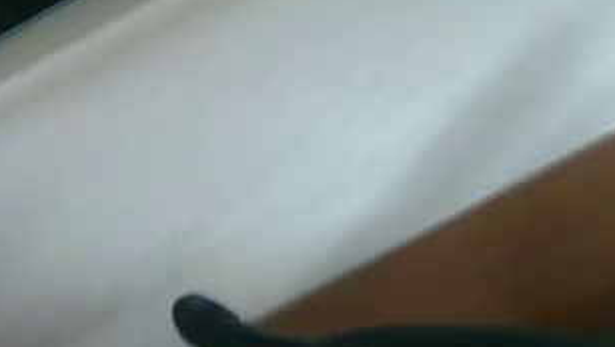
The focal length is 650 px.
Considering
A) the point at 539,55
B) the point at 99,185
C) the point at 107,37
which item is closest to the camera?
the point at 107,37

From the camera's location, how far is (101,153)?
0.510 metres

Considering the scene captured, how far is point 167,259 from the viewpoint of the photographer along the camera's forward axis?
613 millimetres

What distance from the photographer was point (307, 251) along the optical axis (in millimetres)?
667

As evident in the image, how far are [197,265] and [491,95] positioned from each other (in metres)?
0.321

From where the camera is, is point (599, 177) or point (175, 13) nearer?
point (175, 13)

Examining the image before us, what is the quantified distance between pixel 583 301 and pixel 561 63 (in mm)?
222

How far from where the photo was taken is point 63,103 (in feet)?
1.548

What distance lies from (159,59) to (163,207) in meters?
0.149

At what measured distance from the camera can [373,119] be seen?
56.8 cm

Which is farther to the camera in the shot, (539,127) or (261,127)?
(539,127)

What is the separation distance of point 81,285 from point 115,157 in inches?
6.07

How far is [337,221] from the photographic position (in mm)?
648

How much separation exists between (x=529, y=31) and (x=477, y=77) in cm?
5.9

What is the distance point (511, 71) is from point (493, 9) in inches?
2.96

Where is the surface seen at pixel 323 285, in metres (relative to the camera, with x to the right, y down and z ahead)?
(0.018, 0.122, 0.712)

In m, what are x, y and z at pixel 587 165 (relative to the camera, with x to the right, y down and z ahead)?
(0.295, -0.008, 0.667)

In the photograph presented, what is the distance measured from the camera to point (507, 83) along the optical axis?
58.4cm

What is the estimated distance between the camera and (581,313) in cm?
58.3

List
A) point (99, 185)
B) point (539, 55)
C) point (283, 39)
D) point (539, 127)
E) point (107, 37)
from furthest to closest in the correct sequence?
point (539, 127) → point (539, 55) → point (99, 185) → point (283, 39) → point (107, 37)

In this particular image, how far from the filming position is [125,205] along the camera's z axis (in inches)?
21.76

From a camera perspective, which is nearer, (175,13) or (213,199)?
(175,13)

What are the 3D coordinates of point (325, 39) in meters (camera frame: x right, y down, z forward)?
(0.014, -0.103, 0.496)
